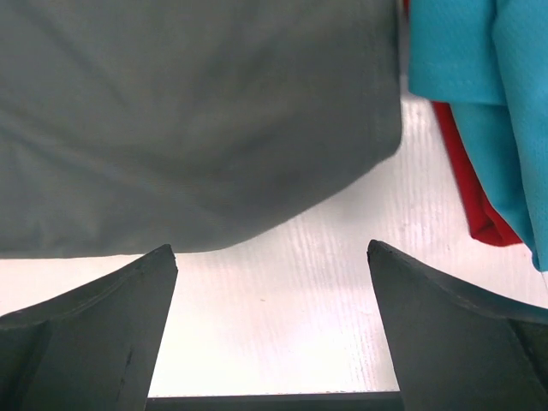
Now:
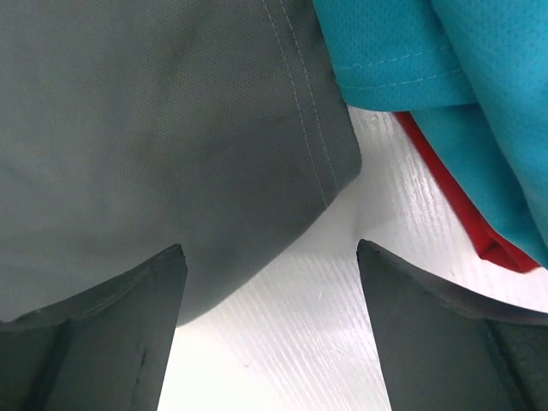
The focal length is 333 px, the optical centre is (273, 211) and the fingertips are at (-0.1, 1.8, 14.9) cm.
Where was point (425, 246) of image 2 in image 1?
[428, 225]
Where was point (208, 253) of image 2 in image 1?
[269, 187]
